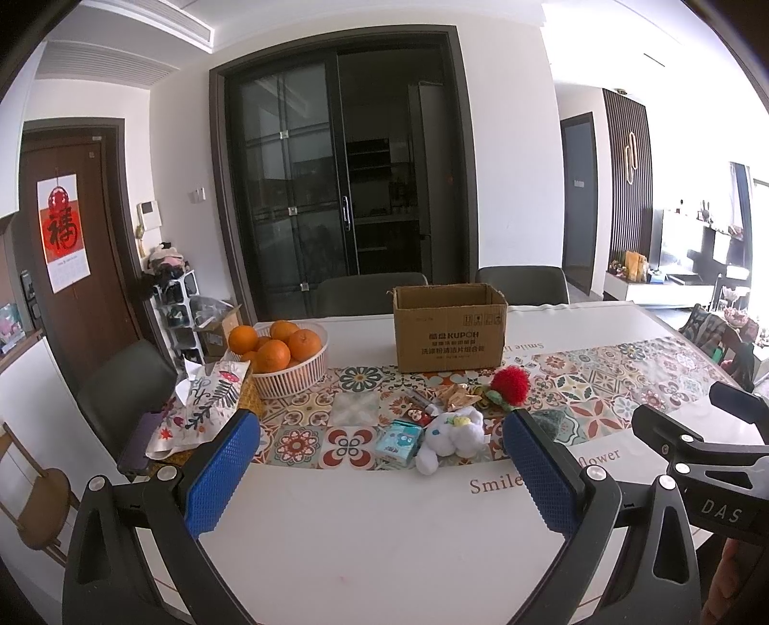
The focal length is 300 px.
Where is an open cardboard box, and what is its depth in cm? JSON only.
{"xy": [450, 333], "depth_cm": 58.4}
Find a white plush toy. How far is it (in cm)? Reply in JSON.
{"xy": [452, 435], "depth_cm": 40.4}
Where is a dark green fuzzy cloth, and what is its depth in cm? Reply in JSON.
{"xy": [548, 419], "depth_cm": 40.5}
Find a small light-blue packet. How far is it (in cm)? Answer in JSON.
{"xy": [395, 439], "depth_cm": 43.6}
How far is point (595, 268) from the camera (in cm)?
258.1
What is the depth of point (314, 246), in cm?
178.6
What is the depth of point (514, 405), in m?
0.481
